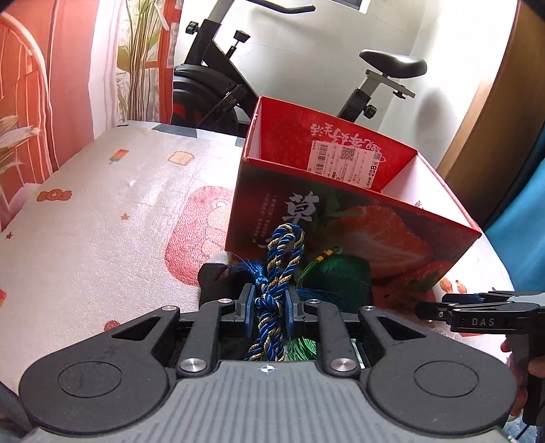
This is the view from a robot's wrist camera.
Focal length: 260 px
Depth of the green pouch at column 337, row 276 from the viewer? roughly 0.223 m
what is distance of the exercise bike at column 218, row 92 to the camera roughly 0.761 m
From where the camera is, is point column 229, row 122 the more distant one compared to point column 167, row 230? (yes/no) yes
